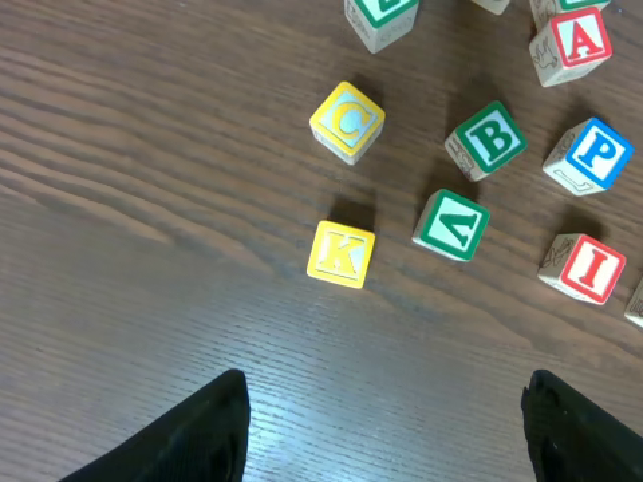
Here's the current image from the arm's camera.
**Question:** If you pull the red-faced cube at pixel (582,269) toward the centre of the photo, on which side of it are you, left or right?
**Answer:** left

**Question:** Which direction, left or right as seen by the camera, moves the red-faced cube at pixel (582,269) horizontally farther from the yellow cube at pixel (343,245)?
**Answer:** right

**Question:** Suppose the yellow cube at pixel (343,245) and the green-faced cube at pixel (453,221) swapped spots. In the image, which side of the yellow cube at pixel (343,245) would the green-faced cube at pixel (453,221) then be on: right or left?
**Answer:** left

